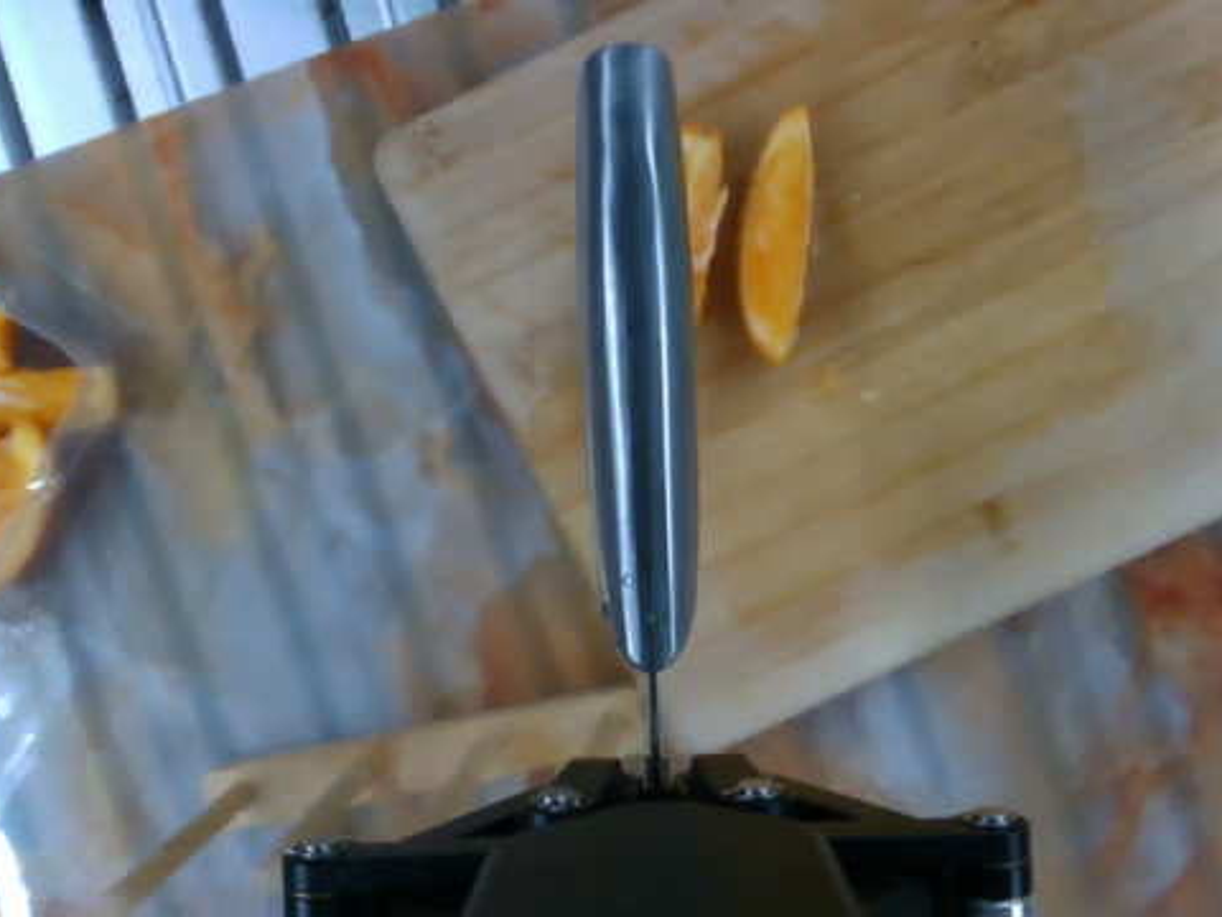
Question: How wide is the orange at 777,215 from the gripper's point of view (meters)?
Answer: about 0.022 m

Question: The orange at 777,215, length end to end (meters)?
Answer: about 0.078 m

